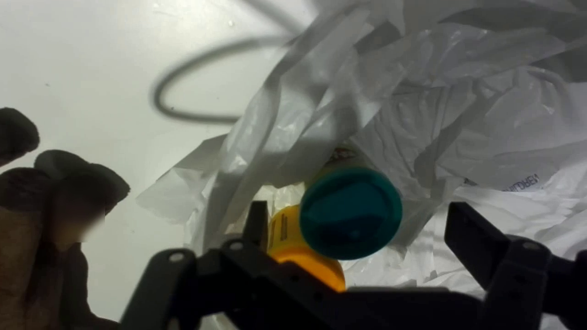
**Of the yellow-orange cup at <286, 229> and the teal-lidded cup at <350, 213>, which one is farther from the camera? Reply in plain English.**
That would be the yellow-orange cup.

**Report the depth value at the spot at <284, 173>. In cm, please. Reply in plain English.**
Roughly 16.6 centimeters.

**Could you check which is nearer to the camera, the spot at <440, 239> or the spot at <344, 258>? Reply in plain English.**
Going with the spot at <344, 258>.

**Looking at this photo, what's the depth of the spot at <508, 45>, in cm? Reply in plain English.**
Roughly 16.7 centimeters.

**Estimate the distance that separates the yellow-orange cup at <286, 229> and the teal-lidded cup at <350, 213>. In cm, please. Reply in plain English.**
Somewhere around 5.1 centimeters.

